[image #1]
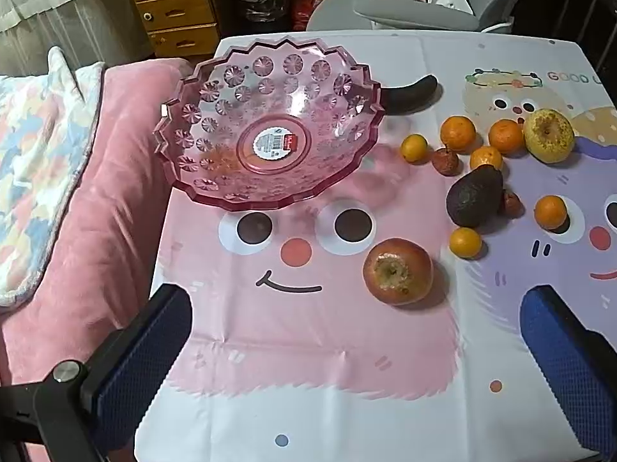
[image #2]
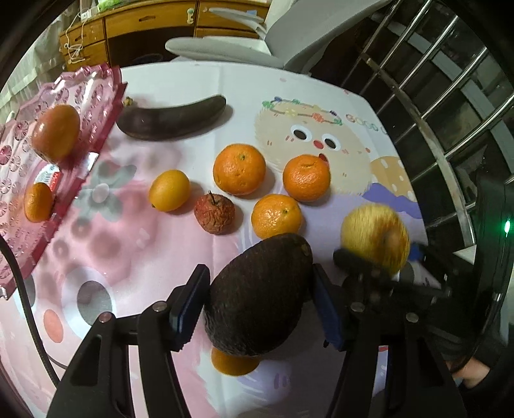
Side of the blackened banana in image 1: right.
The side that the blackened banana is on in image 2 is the left.
